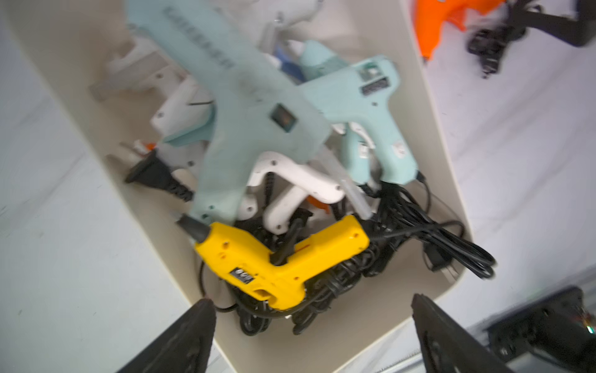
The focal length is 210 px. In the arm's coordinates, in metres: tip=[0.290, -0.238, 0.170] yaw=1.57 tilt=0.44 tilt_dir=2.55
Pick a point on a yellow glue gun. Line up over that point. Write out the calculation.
Yellow glue gun: at (284, 258)
Where the gripper would land: (281, 239)
Error right in the image: about 0.002 m
Error up in the image: about -0.013 m
Image right, in the arm's axes = (cos(yaw), sin(yaw)) = (cos(1.57), sin(1.57)) = (0.001, 1.000)
Image up, in the arm's axes = (-sin(yaw), cos(yaw)) = (-1.000, 0.001)
Move = error right * image right + error up * image up = 0.002 * (0.001, 1.000) + (-0.013) * (-1.000, 0.001) = (0.013, 0.002) m
Target = tip + move = (0.290, -0.238) + (0.013, 0.002) = (0.303, -0.236) m
Length of the move = sqrt(0.013^2 + 0.002^2) = 0.013 m
Lined up before moving (within 0.02 m)? 0.013 < 0.02, so yes
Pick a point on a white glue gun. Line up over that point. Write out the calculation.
White glue gun: at (291, 180)
Where the gripper would land: (281, 239)
Error right in the image: about 0.010 m
Error up in the image: about 0.046 m
Image right, in the arm's axes = (cos(yaw), sin(yaw)) = (cos(1.57), sin(1.57)) = (0.001, 1.000)
Image up, in the arm's axes = (-sin(yaw), cos(yaw)) = (-1.000, 0.001)
Move = error right * image right + error up * image up = 0.010 * (0.001, 1.000) + 0.046 * (-1.000, 0.001) = (-0.046, 0.010) m
Target = tip + move = (0.290, -0.238) + (-0.046, 0.010) = (0.244, -0.228) m
Length of the move = sqrt((-0.046)^2 + 0.010^2) = 0.047 m
Lined up before moving (within 0.02 m)? 0.047 >= 0.02, so no
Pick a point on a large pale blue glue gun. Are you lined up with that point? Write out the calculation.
Large pale blue glue gun: at (251, 106)
Where the gripper would land: (281, 239)
Error right in the image: about -0.020 m
Error up in the image: about 0.095 m
Image right, in the arm's axes = (cos(yaw), sin(yaw)) = (cos(1.57), sin(1.57)) = (0.001, 1.000)
Image up, in the arm's axes = (-sin(yaw), cos(yaw)) = (-1.000, 0.001)
Move = error right * image right + error up * image up = -0.020 * (0.001, 1.000) + 0.095 * (-1.000, 0.001) = (-0.095, -0.020) m
Target = tip + move = (0.290, -0.238) + (-0.095, -0.020) = (0.195, -0.258) m
Length of the move = sqrt((-0.095)^2 + (-0.020)^2) = 0.097 m
Lined up (within 0.02 m)? 0.097 >= 0.02, so no
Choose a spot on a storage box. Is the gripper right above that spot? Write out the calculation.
Storage box: at (422, 106)
Where the gripper would land: (281, 239)
Error right in the image: about 0.127 m
Error up in the image: about 0.106 m
Image right, in the arm's axes = (cos(yaw), sin(yaw)) = (cos(1.57), sin(1.57)) = (0.001, 1.000)
Image up, in the arm's axes = (-sin(yaw), cos(yaw)) = (-1.000, 0.001)
Move = error right * image right + error up * image up = 0.127 * (0.001, 1.000) + 0.106 * (-1.000, 0.001) = (-0.106, 0.127) m
Target = tip + move = (0.290, -0.238) + (-0.106, 0.127) = (0.184, -0.111) m
Length of the move = sqrt((-0.106)^2 + 0.127^2) = 0.165 m
Lined up (within 0.02 m)? 0.165 >= 0.02, so no
